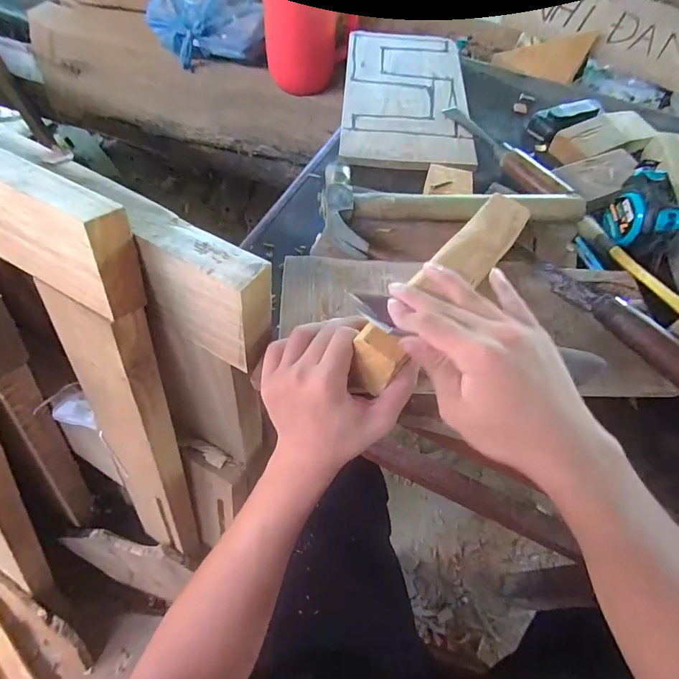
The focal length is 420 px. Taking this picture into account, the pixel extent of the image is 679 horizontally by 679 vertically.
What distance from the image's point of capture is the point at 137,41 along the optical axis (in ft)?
3.83

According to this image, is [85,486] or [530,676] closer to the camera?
[530,676]

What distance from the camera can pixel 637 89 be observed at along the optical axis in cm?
69.6

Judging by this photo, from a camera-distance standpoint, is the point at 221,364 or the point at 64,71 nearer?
the point at 221,364

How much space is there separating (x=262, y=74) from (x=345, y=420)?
3.000ft

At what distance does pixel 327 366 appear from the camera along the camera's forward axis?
0.30m

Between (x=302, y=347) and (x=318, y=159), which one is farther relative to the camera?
(x=318, y=159)

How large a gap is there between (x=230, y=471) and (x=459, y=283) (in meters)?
0.41

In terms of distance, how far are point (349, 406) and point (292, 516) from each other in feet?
0.33

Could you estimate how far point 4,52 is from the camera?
3.804ft

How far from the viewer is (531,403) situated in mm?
241

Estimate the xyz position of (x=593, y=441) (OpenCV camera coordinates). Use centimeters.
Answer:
(15.3, 6.1, 24.9)

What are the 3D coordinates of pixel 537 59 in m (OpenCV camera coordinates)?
(0.339, -0.477, 0.708)

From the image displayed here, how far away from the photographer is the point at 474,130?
1.797 feet

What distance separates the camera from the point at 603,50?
70.1cm

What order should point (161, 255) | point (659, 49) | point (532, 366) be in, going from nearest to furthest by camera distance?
point (532, 366) → point (161, 255) → point (659, 49)

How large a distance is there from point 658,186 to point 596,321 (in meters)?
0.18

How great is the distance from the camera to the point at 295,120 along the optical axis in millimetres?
951

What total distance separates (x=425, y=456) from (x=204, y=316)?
36.1 cm

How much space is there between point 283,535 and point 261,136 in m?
0.94

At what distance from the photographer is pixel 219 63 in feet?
3.06

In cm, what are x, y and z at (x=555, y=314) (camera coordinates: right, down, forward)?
(20.1, -2.4, 38.7)

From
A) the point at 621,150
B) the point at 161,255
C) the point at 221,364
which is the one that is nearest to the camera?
the point at 161,255
